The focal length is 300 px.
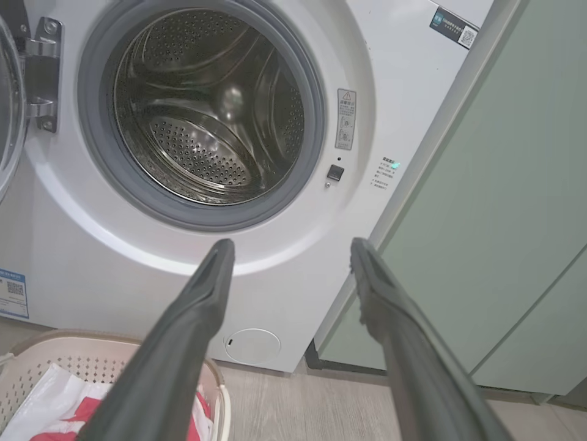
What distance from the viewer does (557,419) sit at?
2.852ft

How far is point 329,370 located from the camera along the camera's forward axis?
29.44 inches

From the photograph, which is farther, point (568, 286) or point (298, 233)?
point (568, 286)

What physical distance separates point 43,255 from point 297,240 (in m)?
0.414

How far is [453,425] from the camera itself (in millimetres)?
52

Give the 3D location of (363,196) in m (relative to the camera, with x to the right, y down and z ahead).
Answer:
(0.108, -0.038, 0.465)

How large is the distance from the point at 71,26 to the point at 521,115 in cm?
62.1

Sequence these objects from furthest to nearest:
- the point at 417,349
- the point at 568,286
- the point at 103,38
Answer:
the point at 568,286 → the point at 103,38 → the point at 417,349

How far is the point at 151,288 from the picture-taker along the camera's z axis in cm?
53.0

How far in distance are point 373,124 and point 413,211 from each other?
6.59 inches

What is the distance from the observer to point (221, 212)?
497 millimetres

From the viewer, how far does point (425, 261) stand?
54.7 cm

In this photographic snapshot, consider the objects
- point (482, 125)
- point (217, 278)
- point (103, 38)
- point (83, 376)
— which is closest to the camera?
point (217, 278)

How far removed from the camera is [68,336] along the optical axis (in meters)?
0.450

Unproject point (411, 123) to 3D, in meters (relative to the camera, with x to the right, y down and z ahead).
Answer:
(0.165, -0.136, 0.414)

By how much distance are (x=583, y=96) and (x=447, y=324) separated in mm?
477

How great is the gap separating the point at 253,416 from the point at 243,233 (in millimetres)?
370

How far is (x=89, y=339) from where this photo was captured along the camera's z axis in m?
0.461

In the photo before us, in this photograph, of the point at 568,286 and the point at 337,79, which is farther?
the point at 568,286

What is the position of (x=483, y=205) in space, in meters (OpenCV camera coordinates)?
(0.323, -0.025, 0.497)

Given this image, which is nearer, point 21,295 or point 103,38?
point 103,38

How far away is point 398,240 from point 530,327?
45.6 centimetres

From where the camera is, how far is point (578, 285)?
0.620 metres
